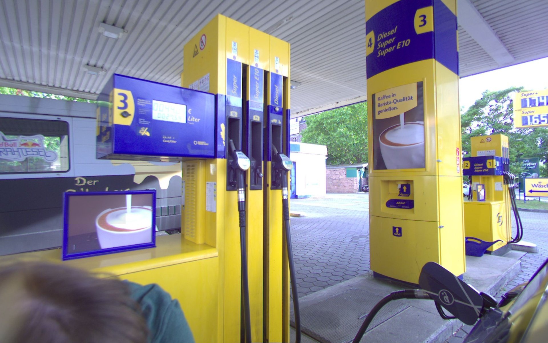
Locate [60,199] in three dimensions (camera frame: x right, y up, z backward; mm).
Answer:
(-3191, -461, -4314)

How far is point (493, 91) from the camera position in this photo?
2267cm

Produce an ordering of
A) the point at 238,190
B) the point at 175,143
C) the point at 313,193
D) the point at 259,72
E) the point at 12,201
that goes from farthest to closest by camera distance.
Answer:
the point at 313,193, the point at 238,190, the point at 12,201, the point at 259,72, the point at 175,143

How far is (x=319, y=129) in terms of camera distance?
40.3m

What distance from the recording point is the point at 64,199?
4299mm

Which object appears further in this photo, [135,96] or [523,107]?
[523,107]

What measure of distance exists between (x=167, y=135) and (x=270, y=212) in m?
9.56

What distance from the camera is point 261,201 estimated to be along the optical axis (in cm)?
1038

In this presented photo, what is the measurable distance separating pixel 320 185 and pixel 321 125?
16.1 metres

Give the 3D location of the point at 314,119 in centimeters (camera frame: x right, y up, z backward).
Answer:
(626, 663, -3976)

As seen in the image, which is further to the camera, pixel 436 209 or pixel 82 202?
pixel 436 209

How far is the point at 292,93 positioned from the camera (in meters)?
1.77

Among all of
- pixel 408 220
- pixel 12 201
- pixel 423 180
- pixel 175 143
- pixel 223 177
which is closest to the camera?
pixel 175 143

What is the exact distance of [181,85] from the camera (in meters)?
1.52

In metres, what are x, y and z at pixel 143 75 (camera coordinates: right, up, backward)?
(-0.55, 0.39, -1.23)

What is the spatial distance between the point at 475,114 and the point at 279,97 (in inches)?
1055

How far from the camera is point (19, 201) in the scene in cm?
397

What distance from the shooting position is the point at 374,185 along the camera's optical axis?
12.4 ft

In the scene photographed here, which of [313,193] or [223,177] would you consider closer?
[223,177]

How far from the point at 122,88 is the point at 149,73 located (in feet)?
0.61

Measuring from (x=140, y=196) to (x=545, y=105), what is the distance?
2137 centimetres

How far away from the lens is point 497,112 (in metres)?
24.3

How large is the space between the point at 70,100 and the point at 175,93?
14.2ft
